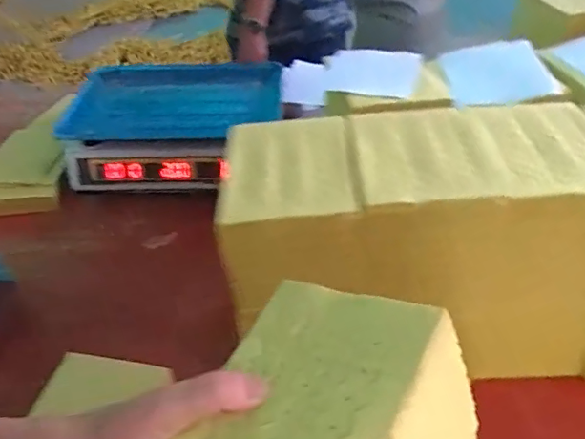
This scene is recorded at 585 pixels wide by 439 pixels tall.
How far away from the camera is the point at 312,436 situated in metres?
0.277

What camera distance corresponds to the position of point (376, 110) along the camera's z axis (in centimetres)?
56.2

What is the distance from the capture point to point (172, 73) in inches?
33.85

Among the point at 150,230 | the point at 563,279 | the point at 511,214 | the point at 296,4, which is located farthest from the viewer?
the point at 296,4

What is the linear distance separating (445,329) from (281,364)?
0.099 m

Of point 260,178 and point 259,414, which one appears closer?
point 259,414

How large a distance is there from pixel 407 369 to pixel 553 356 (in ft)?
1.095

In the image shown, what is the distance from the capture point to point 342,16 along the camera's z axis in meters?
1.650

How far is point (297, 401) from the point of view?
11.70 inches

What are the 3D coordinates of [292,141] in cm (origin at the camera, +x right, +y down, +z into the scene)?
(0.0, -7.5, 51.4)

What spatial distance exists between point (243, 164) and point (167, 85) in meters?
0.399

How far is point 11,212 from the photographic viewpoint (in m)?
0.794

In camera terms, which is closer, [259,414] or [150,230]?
[259,414]

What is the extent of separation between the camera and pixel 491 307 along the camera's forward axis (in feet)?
1.665

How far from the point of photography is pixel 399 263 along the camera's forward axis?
0.475 m

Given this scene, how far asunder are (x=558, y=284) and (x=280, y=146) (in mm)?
288

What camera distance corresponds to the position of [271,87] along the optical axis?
2.816 ft

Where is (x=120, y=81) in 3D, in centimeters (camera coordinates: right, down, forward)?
(-28.1, -22.6, 87.8)

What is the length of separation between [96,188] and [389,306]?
59.0 cm

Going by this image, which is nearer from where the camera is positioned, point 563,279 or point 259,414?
point 259,414

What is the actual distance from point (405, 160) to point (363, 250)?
91 mm

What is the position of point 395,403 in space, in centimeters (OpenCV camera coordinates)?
(5.2, 9.2, 26.9)

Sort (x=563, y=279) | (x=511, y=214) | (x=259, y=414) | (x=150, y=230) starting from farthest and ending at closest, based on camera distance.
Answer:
(x=150, y=230), (x=563, y=279), (x=511, y=214), (x=259, y=414)
